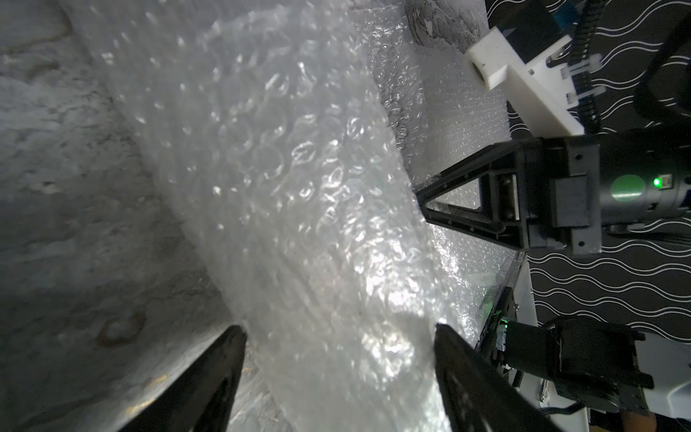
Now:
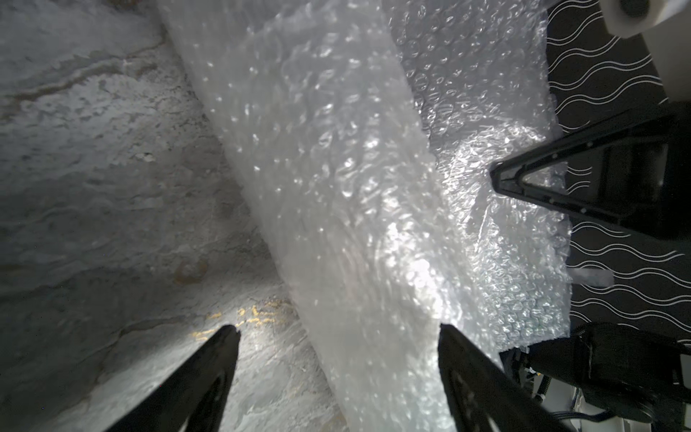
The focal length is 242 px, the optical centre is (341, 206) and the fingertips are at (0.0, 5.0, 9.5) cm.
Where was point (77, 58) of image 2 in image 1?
out of view
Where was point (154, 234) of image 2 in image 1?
[63, 290]
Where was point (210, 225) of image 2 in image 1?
[147, 267]
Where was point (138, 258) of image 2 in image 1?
[38, 326]
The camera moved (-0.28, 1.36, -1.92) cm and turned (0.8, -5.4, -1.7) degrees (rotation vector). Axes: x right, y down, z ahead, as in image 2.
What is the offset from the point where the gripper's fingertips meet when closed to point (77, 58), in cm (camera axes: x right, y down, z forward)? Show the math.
Match in image 1: out of view, so can't triangulate
Depth ≈ 9.8 cm
Right of the camera ≈ -10.7 cm
Down from the camera ≈ -5.6 cm
From the fingertips = (right, down, depth) - fingertips = (-10.7, -5.6, 9.8) - (0.0, 5.0, 9.5) = (-10.7, -10.6, 0.3) cm
Is that point where the fingertips would close? no
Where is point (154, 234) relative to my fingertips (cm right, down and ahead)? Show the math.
Match in image 1: (63, 290)
Lens distortion: small
Without the rotation = (63, 290) rotated by (-0.8, 5.4, 1.7) degrees = (108, 278)
Parallax in x = 108 - 154 = -46 px
Pixels from centre = 108 - 341 = -233 px
Depth = (focal length × move right - pixels from centre × move ahead) / parallax = (242 × (-0.28) - (-233) × (-1.92)) / (-46) = (-67.76 - 447.36) / (-46) = -515.12 / (-46) = 11.2 cm
Right of the camera = (x - centre x) × depth / focal length = (154 - 341) × 11.2 / 242 = -8.7 cm
Down from the camera = (y - centre y) × depth / focal length = (234 - 206) × 11.2 / 242 = 1.3 cm
From the fingertips = (right, down, depth) - fingertips = (-8.7, 1.3, 11.2) - (0.0, 5.0, 9.5) = (-8.7, -3.7, 1.7) cm
Is that point where the fingertips would close? no
